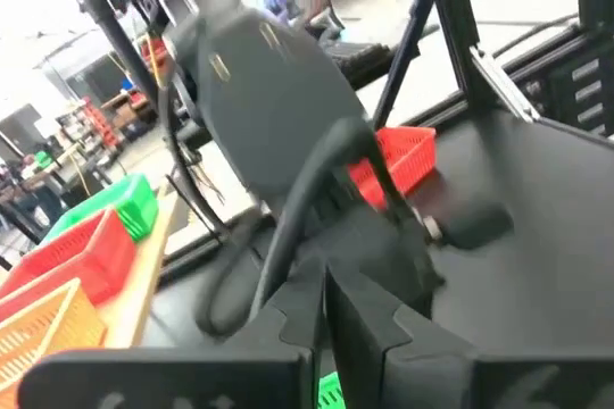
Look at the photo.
The TCP must translate sideways to align with the red basket at pixel (90, 253), by 22.7 centimeters to the left.
The side offset from the fingertips to the orange basket at pixel (57, 325) works out to 20.1 centimeters to the left.
The approach depth from the fingertips to the red basket at pixel (90, 253) is about 25.9 centimeters.
Looking down the gripper's axis, the fingertips are behind the orange basket at pixel (57, 325) by 15.1 centimeters.
